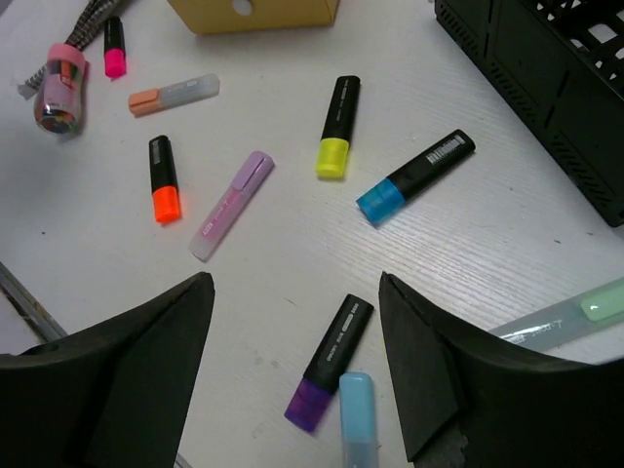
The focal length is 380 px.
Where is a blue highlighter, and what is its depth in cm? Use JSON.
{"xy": [358, 419], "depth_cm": 26.8}
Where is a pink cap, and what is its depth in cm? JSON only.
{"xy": [59, 51], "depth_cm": 49.4}
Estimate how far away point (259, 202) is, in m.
0.369
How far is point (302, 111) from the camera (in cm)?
38.6
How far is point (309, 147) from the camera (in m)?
0.370
